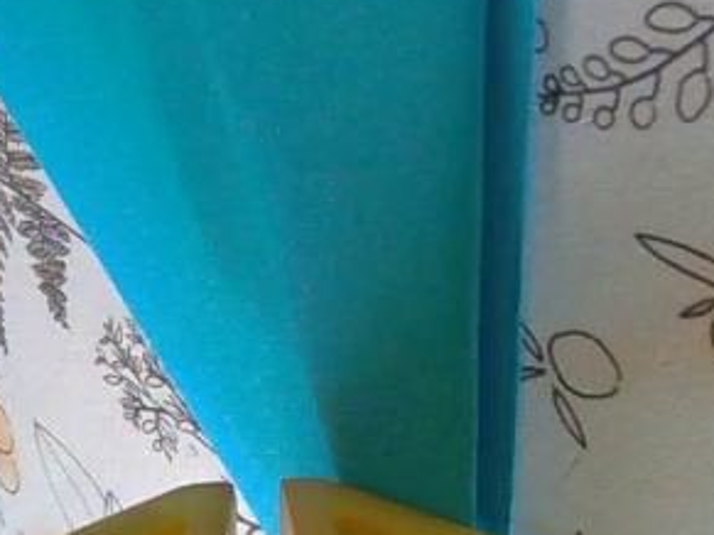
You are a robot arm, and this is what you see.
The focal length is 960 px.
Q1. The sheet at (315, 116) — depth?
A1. About 8.3 cm.

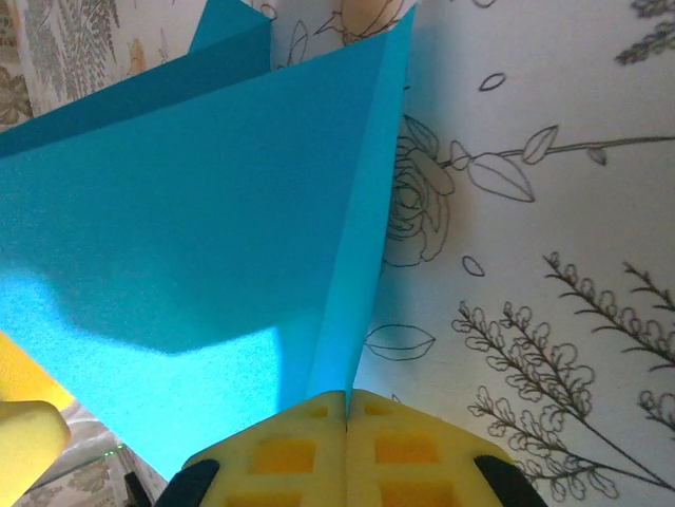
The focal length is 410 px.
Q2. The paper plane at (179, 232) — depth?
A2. About 8.6 cm.

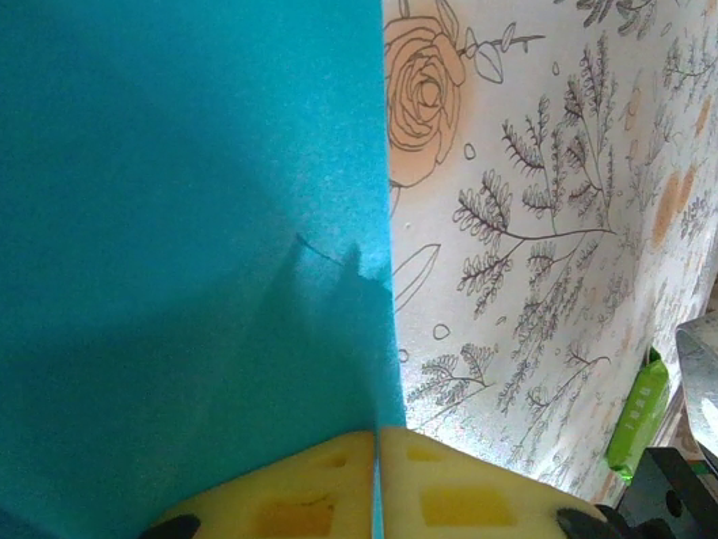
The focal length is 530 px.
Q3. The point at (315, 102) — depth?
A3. About 6.5 cm.

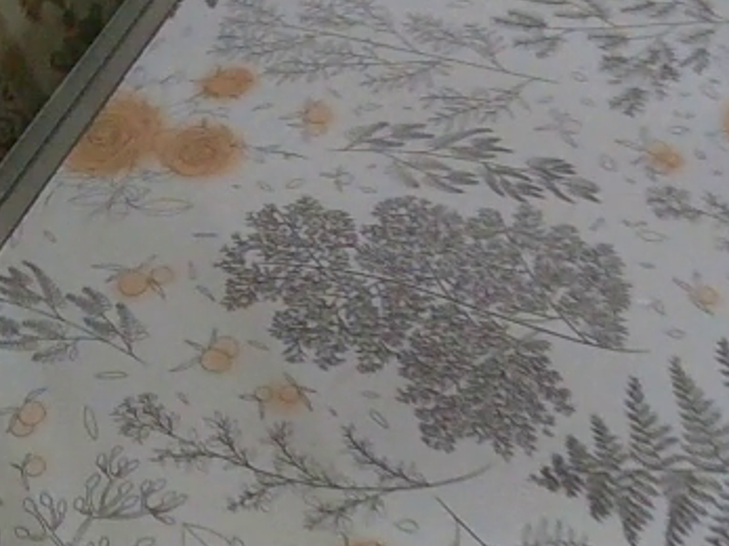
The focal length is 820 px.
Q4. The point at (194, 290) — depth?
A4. About 31.7 cm.

